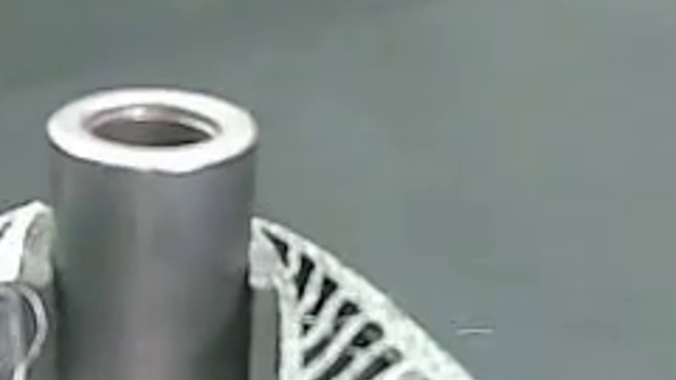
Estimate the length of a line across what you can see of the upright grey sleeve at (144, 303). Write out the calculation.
Real size ~ 1.9 cm
Opposite edges: (52, 302), (252, 305)
Size in the image = sqrt((252 - 52)**2 + (305 - 302)**2) = 200 px
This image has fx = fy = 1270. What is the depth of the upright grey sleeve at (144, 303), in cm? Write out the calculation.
Depth = focal length * real size / size in the image = 1270 * 1.9 / 200 = 12.1 cm
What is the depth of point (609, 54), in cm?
36.4
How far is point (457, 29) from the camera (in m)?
0.369
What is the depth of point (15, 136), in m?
0.355
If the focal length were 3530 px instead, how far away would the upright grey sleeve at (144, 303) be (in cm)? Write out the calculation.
Depth = focal length * real size / size in the image = 3530 * 1.9 / 200 = 33.5 cm
